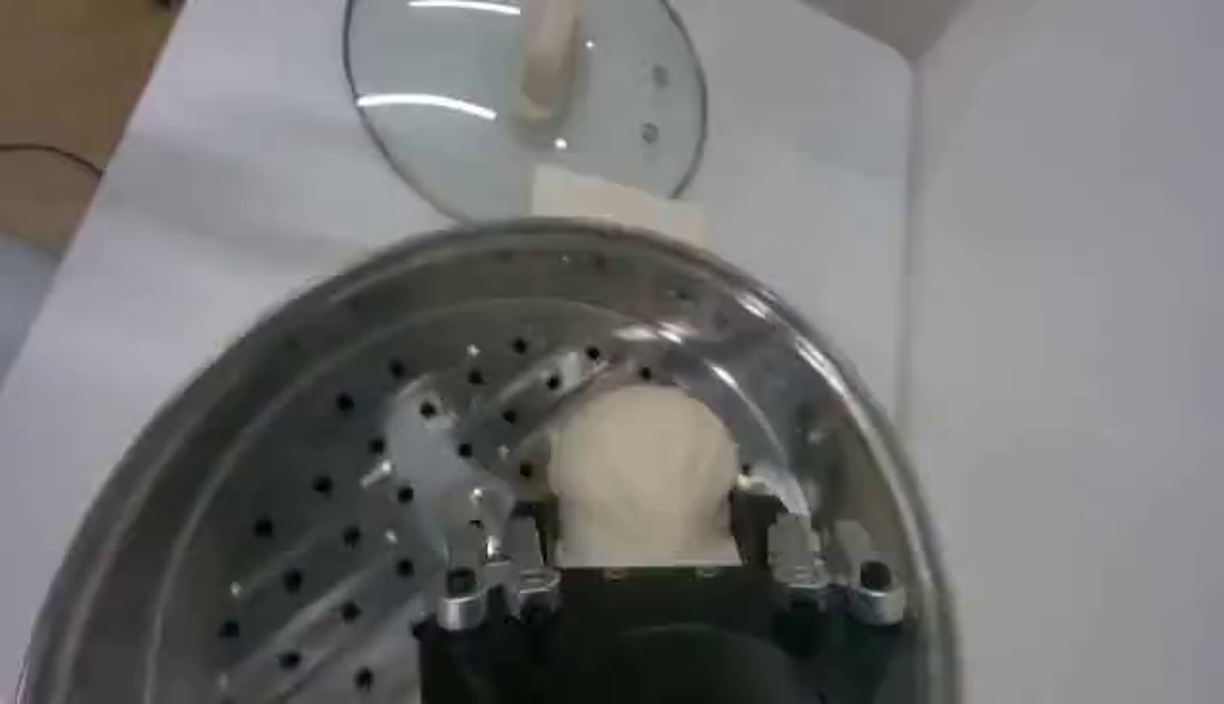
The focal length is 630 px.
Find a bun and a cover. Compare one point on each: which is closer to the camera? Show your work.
Bun: pixel (641, 479), depth ≈ 19.5 cm
Cover: pixel (523, 87), depth ≈ 45.2 cm
Depths: 19.5 < 45.2
Answer: bun
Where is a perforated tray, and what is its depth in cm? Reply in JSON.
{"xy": [385, 517], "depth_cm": 25.1}
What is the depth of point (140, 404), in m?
0.359
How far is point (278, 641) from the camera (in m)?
0.228
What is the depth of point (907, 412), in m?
0.530
